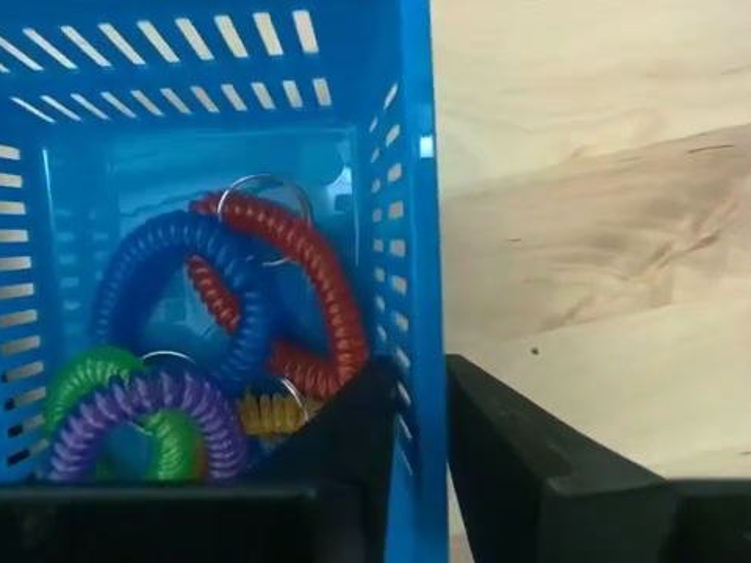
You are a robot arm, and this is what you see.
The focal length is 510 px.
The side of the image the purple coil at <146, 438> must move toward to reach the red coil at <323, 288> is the right.
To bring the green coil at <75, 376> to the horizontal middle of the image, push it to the right.
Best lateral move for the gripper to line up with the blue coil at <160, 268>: left.
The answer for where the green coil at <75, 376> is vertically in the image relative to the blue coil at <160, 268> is down.
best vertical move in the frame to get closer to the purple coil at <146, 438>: down
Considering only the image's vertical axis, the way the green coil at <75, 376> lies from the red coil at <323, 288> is down.
